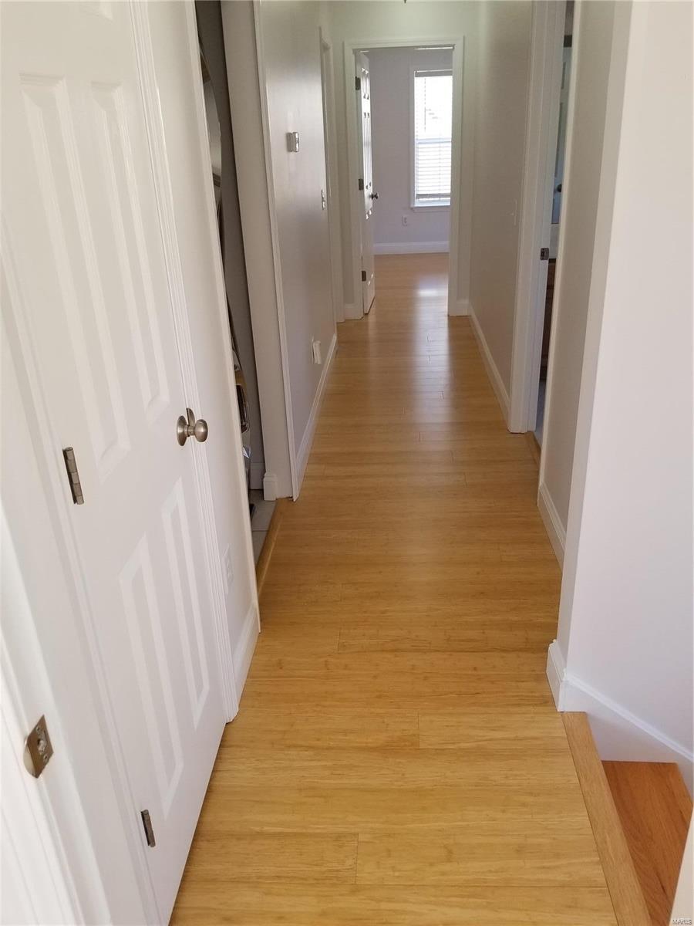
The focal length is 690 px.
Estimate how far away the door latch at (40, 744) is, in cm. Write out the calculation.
Opposite edges: (39, 719), (38, 778)
Physical span ≈ 6.7 cm
Apparent span = sqrt((39 - 38)^2 + (778 - 719)^2) = 59 px
Distance from the camera = focal length * physical span / apparent span = 690 * 6.7 / 59 = 78.4 cm
